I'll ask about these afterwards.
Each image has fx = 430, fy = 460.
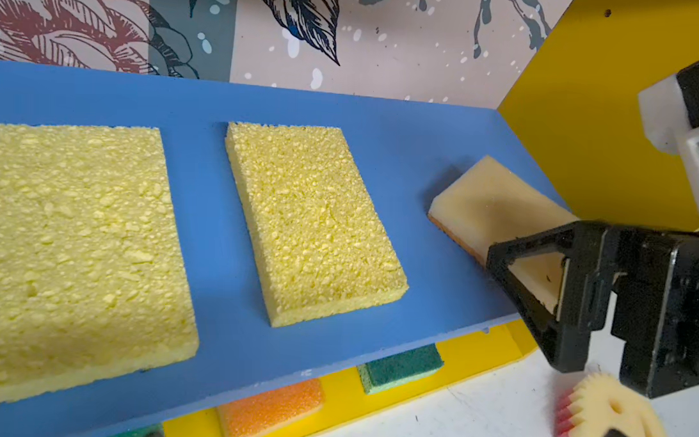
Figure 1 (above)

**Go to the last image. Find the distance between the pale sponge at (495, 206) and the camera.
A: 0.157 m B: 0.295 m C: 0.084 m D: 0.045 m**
B

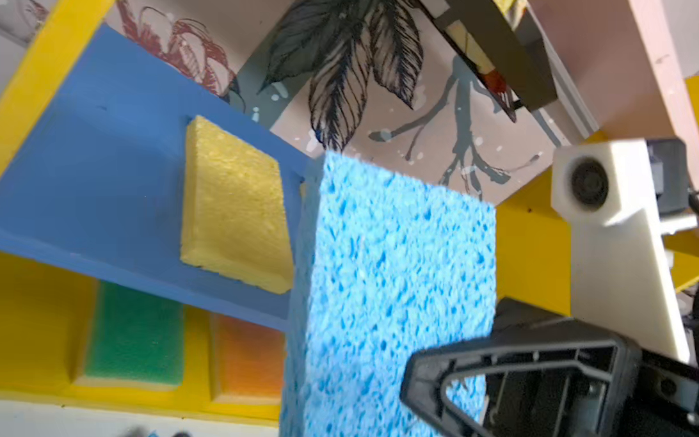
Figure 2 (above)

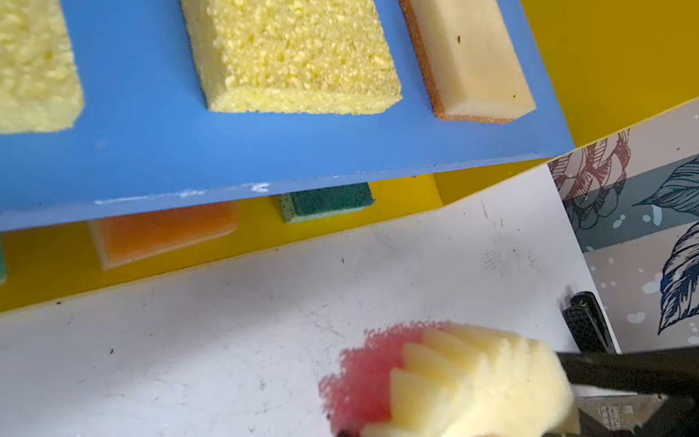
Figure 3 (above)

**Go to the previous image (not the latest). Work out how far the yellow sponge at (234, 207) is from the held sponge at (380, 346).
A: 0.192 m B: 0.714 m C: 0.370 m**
A

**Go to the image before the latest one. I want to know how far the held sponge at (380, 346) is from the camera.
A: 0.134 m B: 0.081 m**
A

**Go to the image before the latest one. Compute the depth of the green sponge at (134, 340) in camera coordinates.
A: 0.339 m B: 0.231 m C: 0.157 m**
A

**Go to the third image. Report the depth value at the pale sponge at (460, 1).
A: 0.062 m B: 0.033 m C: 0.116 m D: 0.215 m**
D

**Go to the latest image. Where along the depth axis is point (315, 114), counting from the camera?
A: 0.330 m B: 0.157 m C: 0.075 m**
B

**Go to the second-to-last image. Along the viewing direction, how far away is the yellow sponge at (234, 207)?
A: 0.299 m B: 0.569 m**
A

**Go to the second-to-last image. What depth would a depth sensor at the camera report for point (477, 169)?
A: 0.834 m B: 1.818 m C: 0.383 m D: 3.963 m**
A

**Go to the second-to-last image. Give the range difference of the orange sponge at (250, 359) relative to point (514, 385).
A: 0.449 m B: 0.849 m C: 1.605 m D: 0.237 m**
D

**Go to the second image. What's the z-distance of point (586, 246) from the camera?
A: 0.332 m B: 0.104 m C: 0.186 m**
C

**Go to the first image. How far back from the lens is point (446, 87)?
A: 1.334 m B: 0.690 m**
B

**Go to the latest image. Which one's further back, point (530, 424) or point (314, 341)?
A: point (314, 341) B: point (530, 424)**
A

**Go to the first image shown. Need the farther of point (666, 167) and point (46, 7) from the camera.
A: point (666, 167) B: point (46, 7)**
B

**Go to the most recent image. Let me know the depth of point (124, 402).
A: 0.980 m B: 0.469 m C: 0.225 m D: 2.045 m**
C

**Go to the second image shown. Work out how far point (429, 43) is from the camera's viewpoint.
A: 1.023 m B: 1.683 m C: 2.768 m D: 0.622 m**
D

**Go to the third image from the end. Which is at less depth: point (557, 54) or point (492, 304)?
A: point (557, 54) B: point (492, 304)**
B

